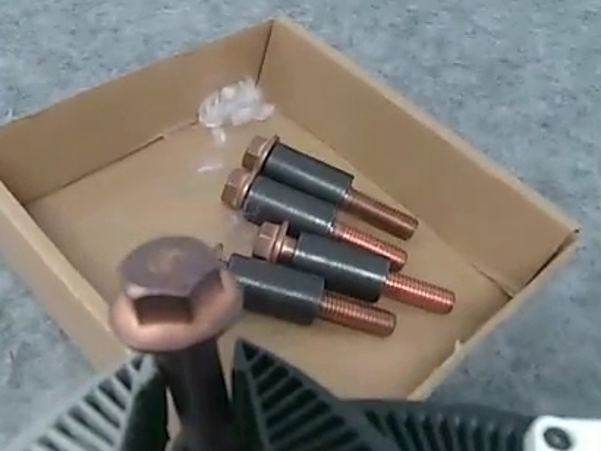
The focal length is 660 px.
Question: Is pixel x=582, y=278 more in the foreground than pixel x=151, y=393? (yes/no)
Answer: No

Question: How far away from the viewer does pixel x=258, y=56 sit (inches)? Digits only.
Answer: 13.0

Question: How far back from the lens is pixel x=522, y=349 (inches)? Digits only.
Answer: 11.1

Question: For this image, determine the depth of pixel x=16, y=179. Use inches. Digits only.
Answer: 10.2

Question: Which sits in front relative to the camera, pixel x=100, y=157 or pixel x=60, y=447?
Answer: pixel x=60, y=447

